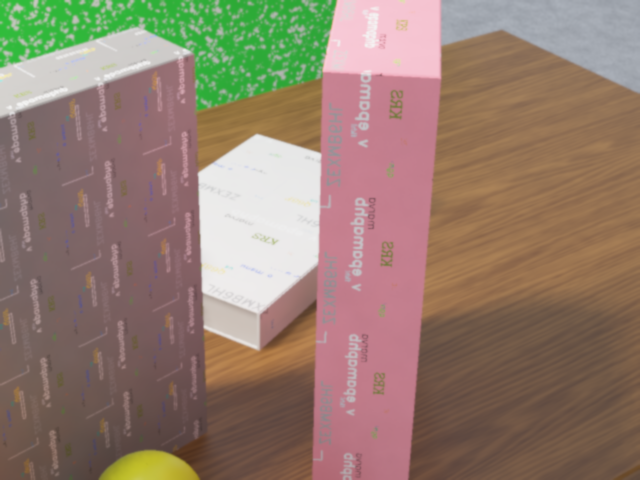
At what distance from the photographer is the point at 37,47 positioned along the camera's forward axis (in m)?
1.230

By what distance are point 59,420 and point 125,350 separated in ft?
0.180

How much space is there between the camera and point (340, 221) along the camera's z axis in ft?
1.945

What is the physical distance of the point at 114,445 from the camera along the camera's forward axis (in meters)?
0.731

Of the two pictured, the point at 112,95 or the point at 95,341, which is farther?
the point at 95,341

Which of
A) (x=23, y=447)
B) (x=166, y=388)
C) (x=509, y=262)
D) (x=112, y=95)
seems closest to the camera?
(x=112, y=95)

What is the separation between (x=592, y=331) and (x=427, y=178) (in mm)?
372

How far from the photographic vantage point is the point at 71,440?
70.2cm

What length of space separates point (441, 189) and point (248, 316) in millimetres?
291

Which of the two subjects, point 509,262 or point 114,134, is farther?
point 509,262

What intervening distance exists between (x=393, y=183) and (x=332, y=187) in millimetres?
30

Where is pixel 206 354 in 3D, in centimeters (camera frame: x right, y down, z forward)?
(-8.2, 8.3, 86.5)

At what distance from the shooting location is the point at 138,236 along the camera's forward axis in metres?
0.675

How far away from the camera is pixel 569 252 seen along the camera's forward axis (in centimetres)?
99.5

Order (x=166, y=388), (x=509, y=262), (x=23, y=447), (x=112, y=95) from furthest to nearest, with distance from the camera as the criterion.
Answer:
(x=509, y=262), (x=166, y=388), (x=23, y=447), (x=112, y=95)

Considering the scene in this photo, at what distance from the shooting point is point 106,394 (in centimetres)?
70.8

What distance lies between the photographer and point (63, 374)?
0.676 meters

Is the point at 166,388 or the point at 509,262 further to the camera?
the point at 509,262

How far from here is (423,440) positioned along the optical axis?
79.0 centimetres

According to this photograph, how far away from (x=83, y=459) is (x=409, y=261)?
25.0 cm

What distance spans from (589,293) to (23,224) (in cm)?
49.5

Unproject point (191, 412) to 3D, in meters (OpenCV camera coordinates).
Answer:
(-0.083, 0.111, 0.771)

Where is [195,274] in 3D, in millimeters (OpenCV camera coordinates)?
(-75, 21, 722)
